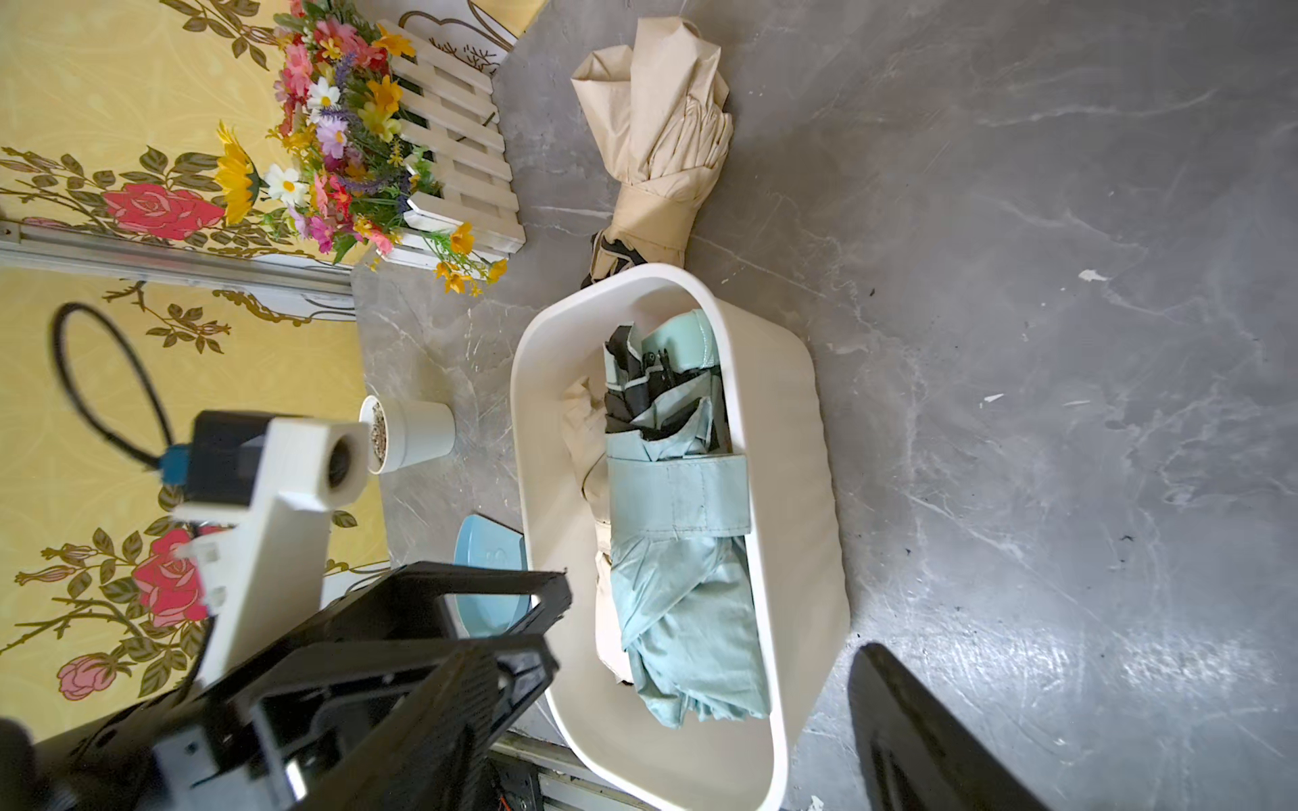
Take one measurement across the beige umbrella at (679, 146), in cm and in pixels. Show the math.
Actual size ≈ 9.2 cm
Endpoints: (600, 152), (729, 143)
Apparent size = sqrt((729 - 600)^2 + (152 - 143)^2) = 129 px
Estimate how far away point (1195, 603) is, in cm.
20.5
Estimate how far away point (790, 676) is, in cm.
20.3
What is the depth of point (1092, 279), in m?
0.222
